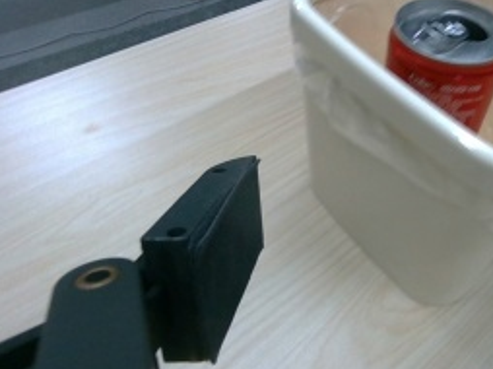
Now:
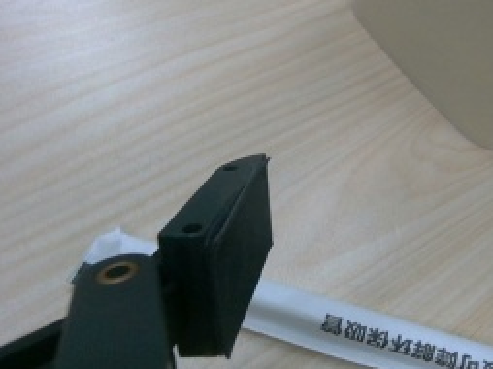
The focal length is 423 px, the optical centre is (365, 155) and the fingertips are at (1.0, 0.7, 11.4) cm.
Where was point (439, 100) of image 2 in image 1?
[386, 269]
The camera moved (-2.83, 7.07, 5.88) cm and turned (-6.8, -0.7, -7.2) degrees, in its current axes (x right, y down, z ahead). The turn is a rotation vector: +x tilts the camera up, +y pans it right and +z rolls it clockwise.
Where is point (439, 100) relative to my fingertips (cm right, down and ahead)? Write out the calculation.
Match in image 1: (386, 269)
Lens distortion: small
Corrected for the turn = (386, 269) rotated by (6.8, 0.7, 7.2) degrees = (380, 219)
Parallax in y = 219 - 100 = 119 px
Pixels from centre = 219 - 155 = 64 px
Depth = (focal length * move down - pixels from centre * move ahead) / parallax = (423 * 7.07 - 64 * 5.88) / 119 = (2990.61 - 376.32) / 119 = 2614.29 / 119 = 22.0 cm
Right of the camera = (x - centre x) * depth / focal length = (439 - 365) * 22.0 / 423 = 3.8 cm
Down from the camera = (y - centre y) * depth / focal length = (100 - 155) * 22.0 / 423 = -2.9 cm
Offset = (right, down, depth) - fingertips = (3.8, -2.9, 22.0) - (1.0, 0.7, 11.4) = (2.8, -3.6, 10.6) cm
If I closed now, would that point be between the fingertips? no
